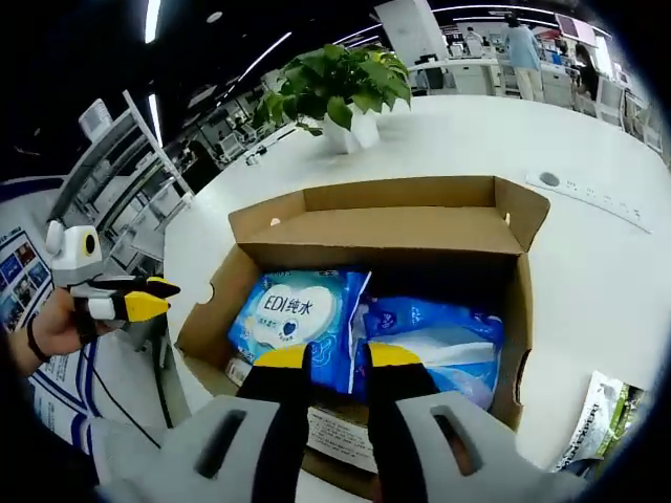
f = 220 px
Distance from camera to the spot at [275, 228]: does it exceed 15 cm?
Yes.
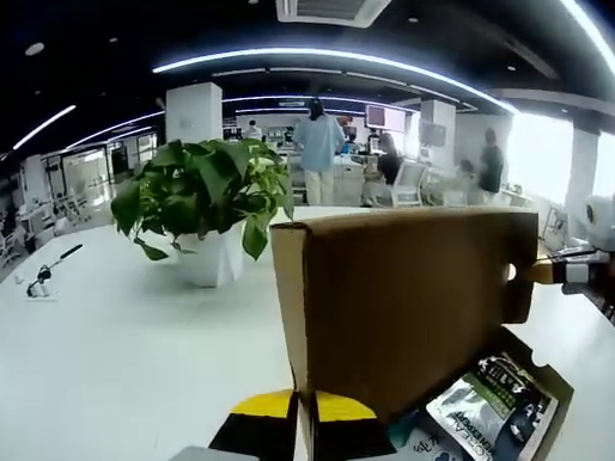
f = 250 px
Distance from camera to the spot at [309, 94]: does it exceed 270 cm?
Yes.
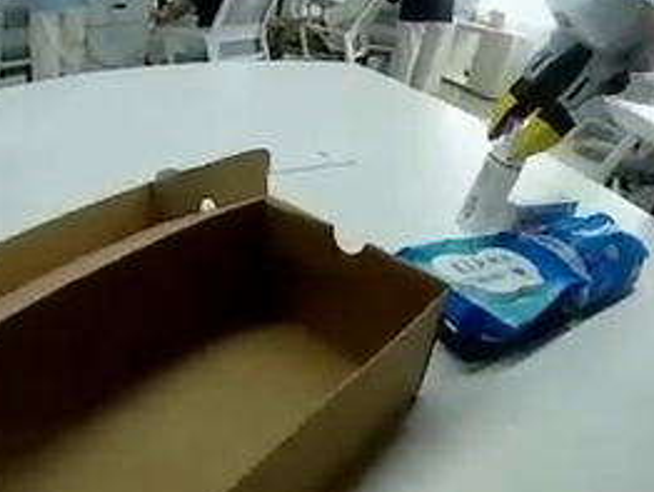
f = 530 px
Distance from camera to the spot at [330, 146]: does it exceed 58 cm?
Yes.
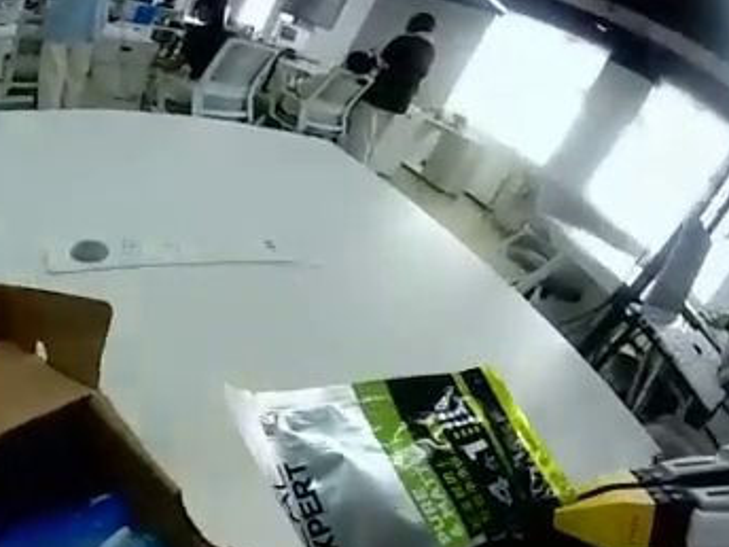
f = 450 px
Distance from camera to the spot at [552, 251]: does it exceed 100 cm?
Yes.
